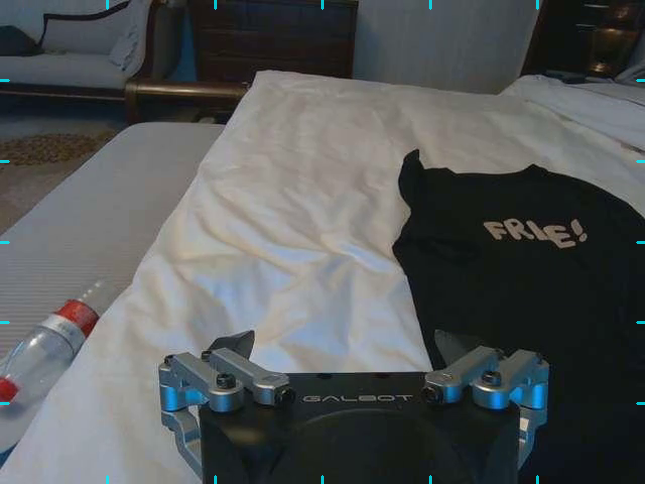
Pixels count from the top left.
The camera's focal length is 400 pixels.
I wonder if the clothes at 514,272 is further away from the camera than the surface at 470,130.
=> no
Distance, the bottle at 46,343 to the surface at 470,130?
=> About 41.7 inches apart.
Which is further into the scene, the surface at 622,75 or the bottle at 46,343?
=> It would be the surface at 622,75.
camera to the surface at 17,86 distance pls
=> I'd estimate 101.9 inches.
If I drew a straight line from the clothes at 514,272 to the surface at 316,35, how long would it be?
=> Just about 106.4 inches.
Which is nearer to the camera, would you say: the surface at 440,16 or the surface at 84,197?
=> The surface at 84,197 is closer.
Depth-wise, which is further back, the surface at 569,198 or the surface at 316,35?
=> It would be the surface at 316,35.
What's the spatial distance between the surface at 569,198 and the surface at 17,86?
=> approx 127.2 inches
